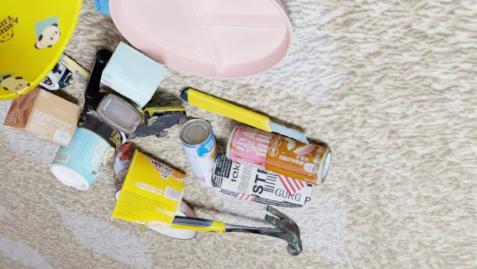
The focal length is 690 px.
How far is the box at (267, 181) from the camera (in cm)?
110.6
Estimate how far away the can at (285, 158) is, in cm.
102.5
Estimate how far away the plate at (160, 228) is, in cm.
144.0
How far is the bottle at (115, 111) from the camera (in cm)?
108.3
